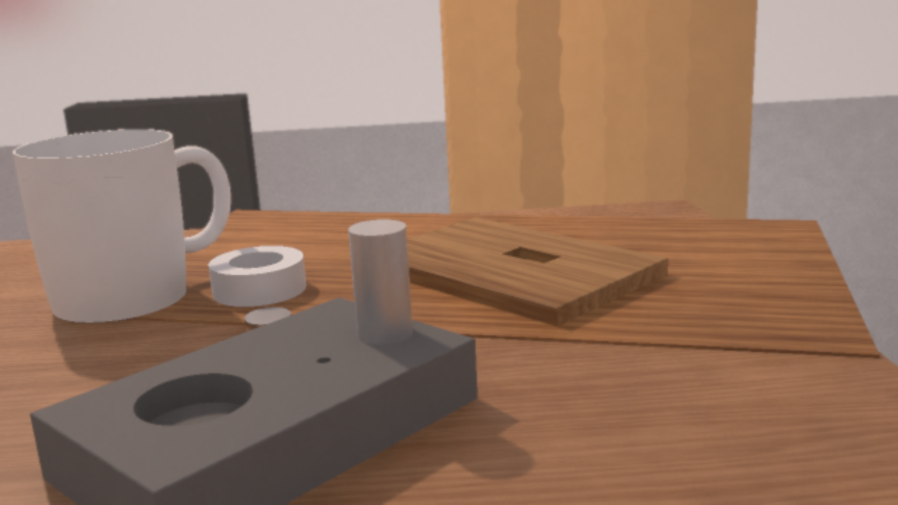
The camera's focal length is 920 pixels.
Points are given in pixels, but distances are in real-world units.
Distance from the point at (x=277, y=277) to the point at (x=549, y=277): 15.4 cm
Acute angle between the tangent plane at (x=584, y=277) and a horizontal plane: 0°
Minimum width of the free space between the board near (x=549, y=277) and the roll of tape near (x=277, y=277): 4.0 cm
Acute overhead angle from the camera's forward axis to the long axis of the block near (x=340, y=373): 44°
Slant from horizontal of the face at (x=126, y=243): 88°
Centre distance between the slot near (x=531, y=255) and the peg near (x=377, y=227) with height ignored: 17.1 cm
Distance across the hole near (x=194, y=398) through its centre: 4.4 cm
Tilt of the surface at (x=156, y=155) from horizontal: 90°
